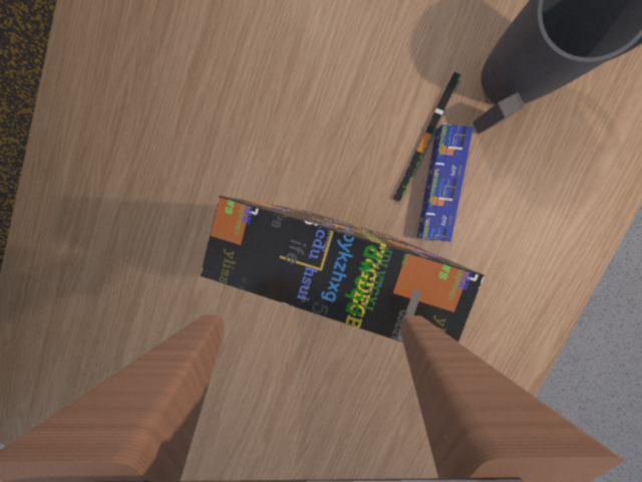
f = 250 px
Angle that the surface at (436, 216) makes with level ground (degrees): 0 deg
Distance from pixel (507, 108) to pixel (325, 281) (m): 0.306 m
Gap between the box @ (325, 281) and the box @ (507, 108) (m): 0.177 m
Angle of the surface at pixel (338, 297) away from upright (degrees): 90 deg
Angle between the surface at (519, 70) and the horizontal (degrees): 88 deg
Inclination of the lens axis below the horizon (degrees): 82 deg
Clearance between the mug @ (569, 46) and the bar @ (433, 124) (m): 0.026 m
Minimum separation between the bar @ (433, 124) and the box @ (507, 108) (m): 0.042 m
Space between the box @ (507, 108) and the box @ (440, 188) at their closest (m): 0.015 m
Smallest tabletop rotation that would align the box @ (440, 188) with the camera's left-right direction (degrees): 82 deg
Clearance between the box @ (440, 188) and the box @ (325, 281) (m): 0.036 m
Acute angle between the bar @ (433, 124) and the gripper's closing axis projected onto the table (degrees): 67 deg
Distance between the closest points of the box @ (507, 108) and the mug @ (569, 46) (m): 0.007 m
